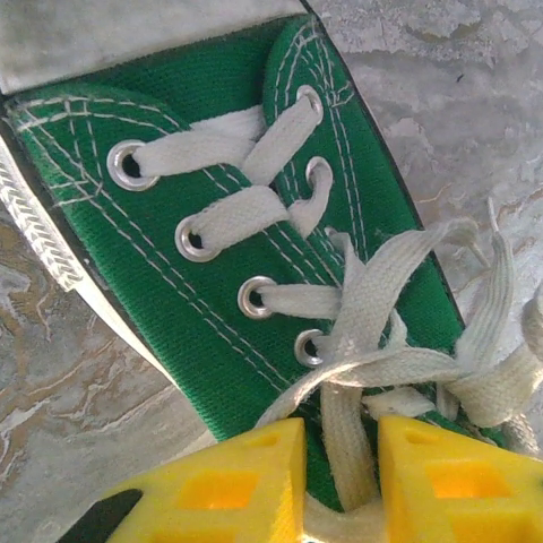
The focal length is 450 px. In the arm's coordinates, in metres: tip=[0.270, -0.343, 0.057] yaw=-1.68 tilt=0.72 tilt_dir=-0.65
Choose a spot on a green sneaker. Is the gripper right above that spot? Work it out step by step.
Green sneaker: pixel (186, 157)
Where the gripper would land: (337, 439)
Error right in the image ~ -0.034 m
Error up in the image ~ 0.055 m
Image right, in the arm's axes = (cos(yaw), sin(yaw)) = (cos(-1.68), sin(-1.68)) = (-0.109, -0.994)
Image up, in the arm's axes = (-sin(yaw), cos(yaw)) = (0.994, -0.109)
Move = error right * image right + error up * image up = -0.034 * (-0.109, -0.994) + 0.055 * (0.994, -0.109) = (0.058, 0.028) m
Goal = tip + move = (0.270, -0.343) + (0.058, 0.028) = (0.328, -0.315) m
Distance to move = sqrt(0.058**2 + 0.028**2) = 0.064 m
Lined up (within 0.02 m)? 0.064 >= 0.02, so no
